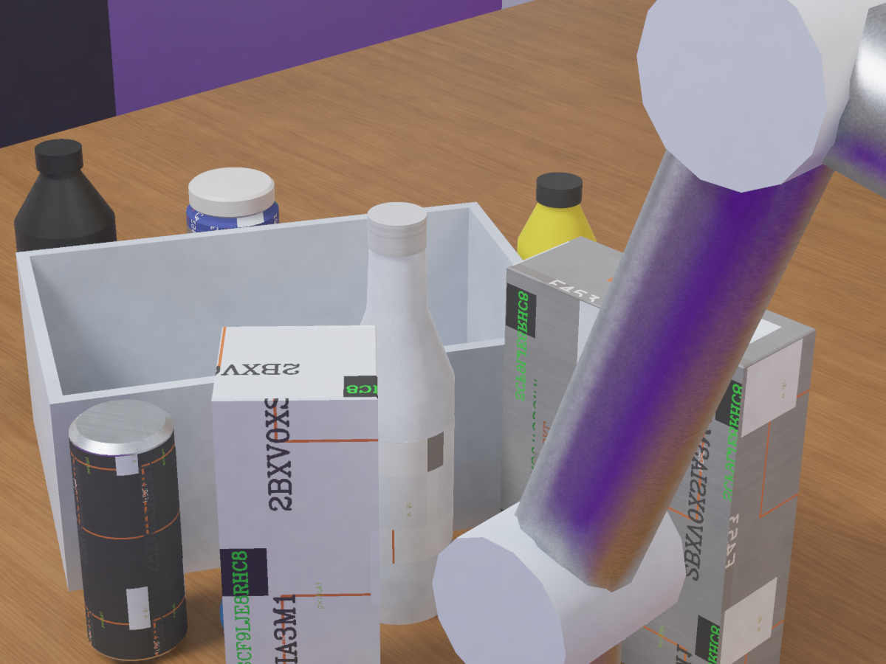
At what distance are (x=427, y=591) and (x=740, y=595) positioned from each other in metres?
0.178

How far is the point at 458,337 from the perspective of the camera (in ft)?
4.169

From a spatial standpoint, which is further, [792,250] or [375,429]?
[375,429]

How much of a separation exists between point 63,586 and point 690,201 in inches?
21.78

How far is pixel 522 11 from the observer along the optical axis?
6.589ft

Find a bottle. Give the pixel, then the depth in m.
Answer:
(409, 415), 0.960 m

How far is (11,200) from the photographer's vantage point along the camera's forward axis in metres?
1.538

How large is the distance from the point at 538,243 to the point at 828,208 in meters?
0.413

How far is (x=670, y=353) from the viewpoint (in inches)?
25.75

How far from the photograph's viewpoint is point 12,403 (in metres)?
1.235

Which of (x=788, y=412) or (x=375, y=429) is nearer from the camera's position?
(x=375, y=429)

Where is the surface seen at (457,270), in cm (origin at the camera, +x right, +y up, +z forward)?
(1.0, 4.1, 124.7)

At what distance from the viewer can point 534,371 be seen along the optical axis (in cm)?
96.6

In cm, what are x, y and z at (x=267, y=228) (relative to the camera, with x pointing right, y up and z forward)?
(-11.2, 6.6, 119.6)

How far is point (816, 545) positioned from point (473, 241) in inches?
11.93

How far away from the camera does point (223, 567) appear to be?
0.862 m

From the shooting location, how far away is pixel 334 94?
1.770 meters

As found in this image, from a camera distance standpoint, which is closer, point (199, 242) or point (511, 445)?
point (511, 445)
